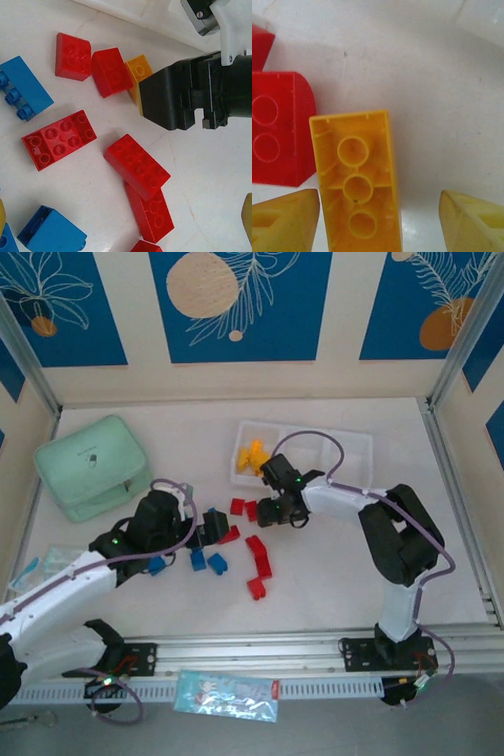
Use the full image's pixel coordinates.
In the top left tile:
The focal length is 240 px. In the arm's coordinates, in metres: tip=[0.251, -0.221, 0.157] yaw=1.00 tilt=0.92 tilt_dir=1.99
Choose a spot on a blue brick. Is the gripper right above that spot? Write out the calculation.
Blue brick: pixel (52, 236)
Spot straight below the gripper: (27, 196)
Offset right in the image ≈ 0.013 m
Offset up in the image ≈ -0.029 m
Image right, in the arm's axes = (cos(yaw), sin(yaw)) = (cos(1.00), sin(1.00)) = (0.540, 0.841)
Image up, in the arm's axes = (-sin(yaw), cos(yaw)) = (-0.841, 0.540)
Move = offset right × image right + offset up × image up = 0.013 × (0.540, 0.841) + (-0.029) × (-0.841, 0.540) = (0.031, -0.005) m
New position = tip + move = (0.251, -0.221) + (0.031, -0.005) = (0.282, -0.226) m
Length of the move = √(0.031² + (-0.005)²) = 0.031 m
Lined up (within 0.02 m)? 0.031 ≥ 0.02, so no
